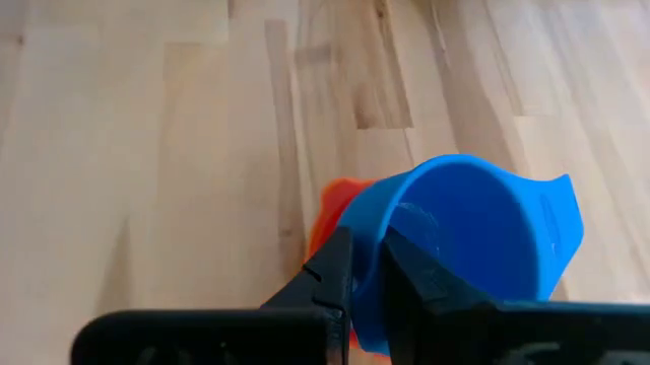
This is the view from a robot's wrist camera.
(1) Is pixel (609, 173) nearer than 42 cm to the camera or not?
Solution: Yes
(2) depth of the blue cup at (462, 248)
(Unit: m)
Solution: ~0.142 m
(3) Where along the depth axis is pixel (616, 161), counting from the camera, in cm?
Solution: ~26.6 cm
